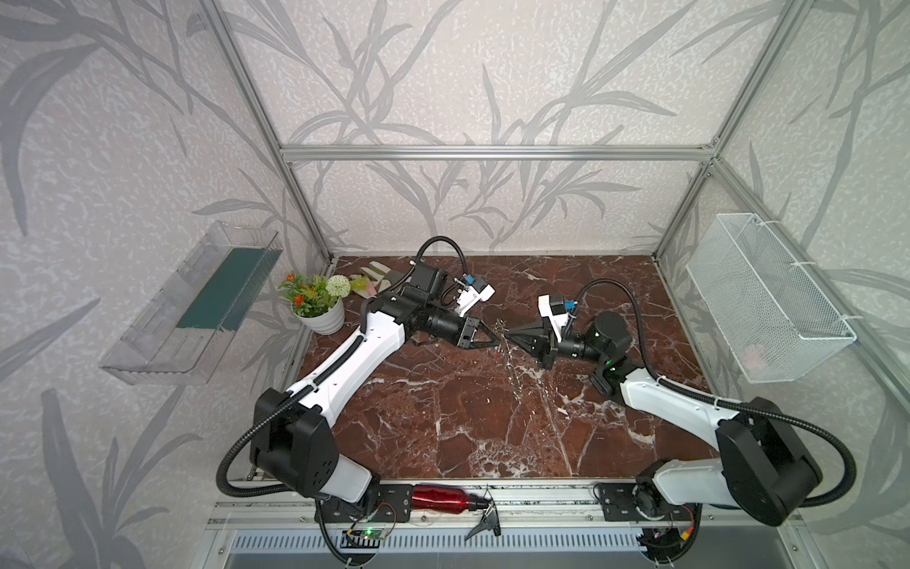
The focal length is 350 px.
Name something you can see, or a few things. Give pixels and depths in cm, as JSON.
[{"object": "artificial green plant with flowers", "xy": [312, 295], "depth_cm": 88.4}, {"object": "white wire mesh basket", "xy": [759, 323], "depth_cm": 81.4}, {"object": "white ribbed plant pot", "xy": [327, 323], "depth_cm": 97.4}]
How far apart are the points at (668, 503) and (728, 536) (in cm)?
22.3
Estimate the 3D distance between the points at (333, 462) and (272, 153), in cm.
84.2
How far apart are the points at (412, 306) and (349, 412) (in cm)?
47.0
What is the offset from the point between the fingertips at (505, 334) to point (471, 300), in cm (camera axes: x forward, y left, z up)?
-1.0, 6.7, 6.8
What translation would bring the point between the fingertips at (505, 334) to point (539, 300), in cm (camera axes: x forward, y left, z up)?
-5.7, -6.0, 7.0
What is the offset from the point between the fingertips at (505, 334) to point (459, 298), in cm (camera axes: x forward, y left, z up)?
-1.0, 9.1, 7.3
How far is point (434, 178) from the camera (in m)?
1.06
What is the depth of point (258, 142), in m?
0.91
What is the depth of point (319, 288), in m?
0.95
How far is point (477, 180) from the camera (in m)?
1.06
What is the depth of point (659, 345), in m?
1.01
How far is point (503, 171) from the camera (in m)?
1.04
